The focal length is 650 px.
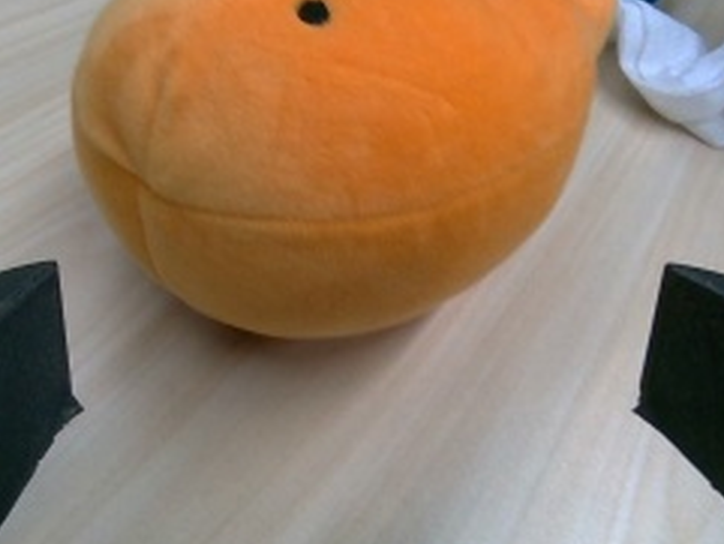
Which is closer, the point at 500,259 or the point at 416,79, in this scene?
the point at 416,79

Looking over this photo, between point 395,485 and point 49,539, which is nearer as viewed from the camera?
point 49,539

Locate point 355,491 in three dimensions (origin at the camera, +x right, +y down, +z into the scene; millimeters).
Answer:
(-2, 55, 165)

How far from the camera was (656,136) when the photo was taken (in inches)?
11.43

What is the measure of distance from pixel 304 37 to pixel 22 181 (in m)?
0.137

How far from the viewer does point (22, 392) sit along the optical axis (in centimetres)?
7.8

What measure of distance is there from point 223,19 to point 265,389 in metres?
0.100

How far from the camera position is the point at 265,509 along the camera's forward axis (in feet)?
0.520

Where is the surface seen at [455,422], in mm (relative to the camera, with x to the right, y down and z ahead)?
(25, 41, 184)

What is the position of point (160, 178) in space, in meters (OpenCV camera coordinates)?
(-0.038, -0.018, 0.120)

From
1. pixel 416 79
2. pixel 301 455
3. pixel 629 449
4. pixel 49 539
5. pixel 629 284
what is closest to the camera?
pixel 416 79

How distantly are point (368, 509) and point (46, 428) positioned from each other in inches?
3.85

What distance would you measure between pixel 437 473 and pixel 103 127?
117 mm

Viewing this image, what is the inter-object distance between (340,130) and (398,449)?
0.092 m

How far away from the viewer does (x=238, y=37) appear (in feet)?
0.377

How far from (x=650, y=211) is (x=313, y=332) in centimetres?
16.5

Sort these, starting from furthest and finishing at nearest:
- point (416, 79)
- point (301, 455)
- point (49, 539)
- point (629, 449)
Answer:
point (629, 449) > point (301, 455) > point (49, 539) > point (416, 79)

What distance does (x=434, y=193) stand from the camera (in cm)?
13.0

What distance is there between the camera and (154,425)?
0.540ft

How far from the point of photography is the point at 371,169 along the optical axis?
12.3 centimetres

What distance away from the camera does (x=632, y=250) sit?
242 mm

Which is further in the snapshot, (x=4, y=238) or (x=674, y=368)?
(x=4, y=238)

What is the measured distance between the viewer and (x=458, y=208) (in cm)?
13.4
